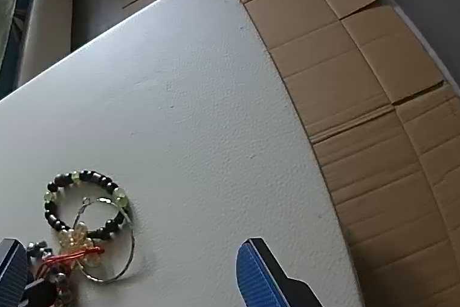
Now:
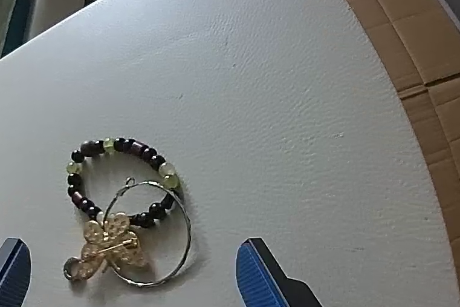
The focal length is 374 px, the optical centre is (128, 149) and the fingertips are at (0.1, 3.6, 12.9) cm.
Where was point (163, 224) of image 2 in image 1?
[117, 237]
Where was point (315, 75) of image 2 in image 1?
[236, 110]
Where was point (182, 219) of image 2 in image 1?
[131, 231]
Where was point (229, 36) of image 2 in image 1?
[172, 81]
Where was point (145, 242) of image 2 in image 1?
[104, 252]
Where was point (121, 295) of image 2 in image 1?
[88, 296]
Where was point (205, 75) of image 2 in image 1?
[151, 115]
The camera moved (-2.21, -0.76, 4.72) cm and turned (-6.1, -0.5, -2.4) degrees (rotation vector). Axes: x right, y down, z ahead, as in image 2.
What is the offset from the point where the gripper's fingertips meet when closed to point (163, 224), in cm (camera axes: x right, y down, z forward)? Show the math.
Same point in image 1: (117, 237)
Lens distortion: small
Without the rotation = (117, 237) rotated by (6.1, 0.5, 2.4) degrees = (118, 195)
Parallax in x = 118 − 163 = -45 px
Pixels from centre = 118 − 128 = -10 px
Depth = (focal length × move right − pixels from centre × move ahead) / parallax = (374 × (-2.21) − (-10) × 4.72) / (-45) = (-826.54 − (-47.2)) / (-45) = -779.34 / (-45) = 17.3 cm
Right of the camera = (x − centre x) × depth / focal length = (163 − 128) × 17.3 / 374 = 1.6 cm
Down from the camera = (y − centre y) × depth / focal length = (224 − 149) × 17.3 / 374 = 3.5 cm
From the fingertips = (right, down, depth) − fingertips = (1.6, 3.5, 17.3) − (0.1, 3.6, 12.9) = (1.5, -0.1, 4.4) cm
Would closing now pinch that exact spot? no
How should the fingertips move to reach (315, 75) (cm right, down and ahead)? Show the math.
Same point in image 1: (236, 110)
Lens distortion: too large to triangulate
Estimated depth ≈ 15.4 cm
Right of the camera ≈ 8.6 cm
Down from the camera ≈ -3.4 cm
From the fingertips = (right, down, depth) − fingertips = (8.6, -3.4, 15.4) − (0.1, 3.6, 12.9) = (8.5, -7.0, 2.5) cm
Would closing now pinch that exact spot? no
